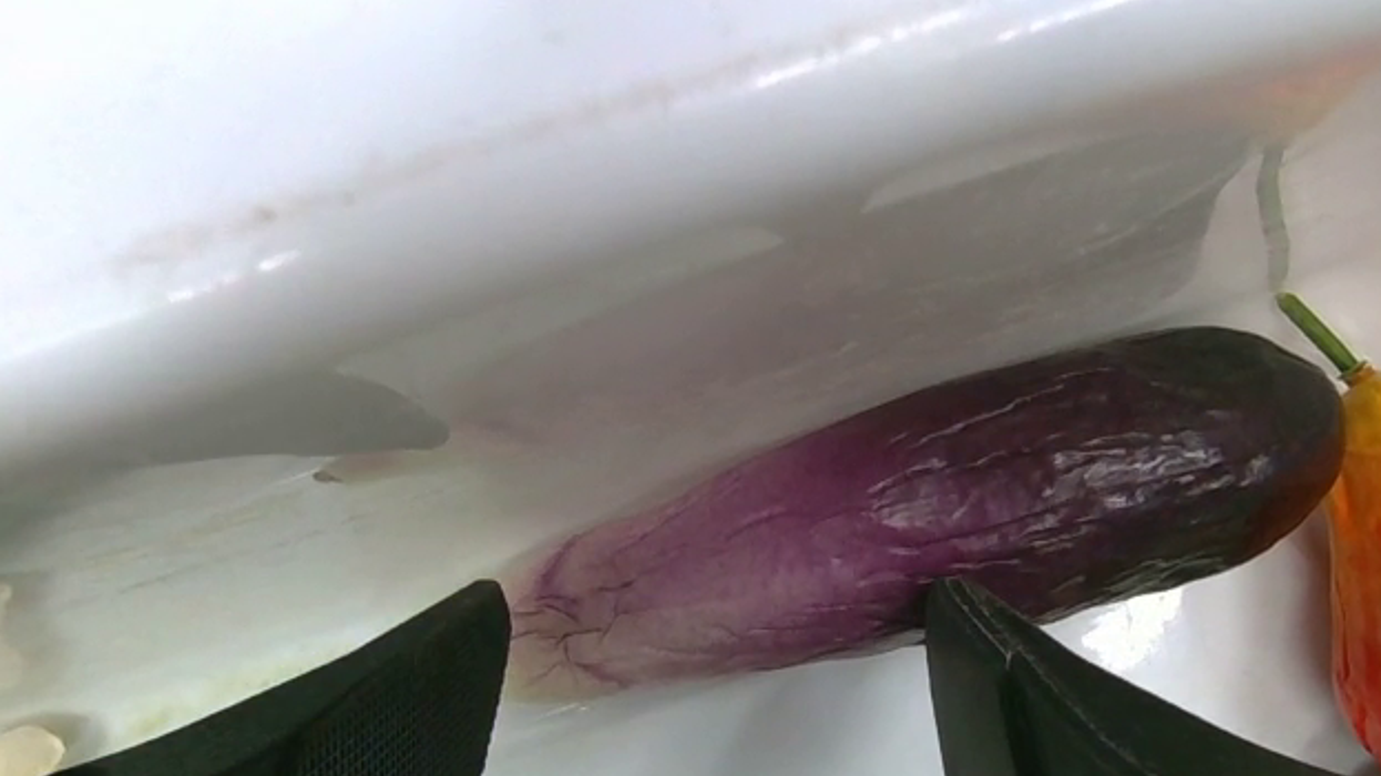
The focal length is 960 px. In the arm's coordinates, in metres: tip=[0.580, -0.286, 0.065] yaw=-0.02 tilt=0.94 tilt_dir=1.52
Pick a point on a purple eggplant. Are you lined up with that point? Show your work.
Purple eggplant: pixel (1096, 471)
Going straight down, the gripper lands at: (715, 600)
Error right in the picture ≈ 0.061 m
Error up in the picture ≈ 0.020 m
Picture right, in the arm's axes = (cos(yaw), sin(yaw)) = (cos(-0.02), sin(-0.02)) = (1.000, -0.020)
Picture up, in the arm's axes = (-sin(yaw), cos(yaw)) = (0.020, 1.000)
Move = error right × picture right + error up × picture up = 0.061 × (1.000, -0.020) + 0.020 × (0.020, 1.000) = (0.061, 0.019) m
New position = tip + move = (0.580, -0.286) + (0.061, 0.019) = (0.641, -0.267) m
Distance to move = √(0.061² + 0.019²) = 0.064 m
Lined up (within 0.02 m)? 0.064 ≥ 0.02, so no
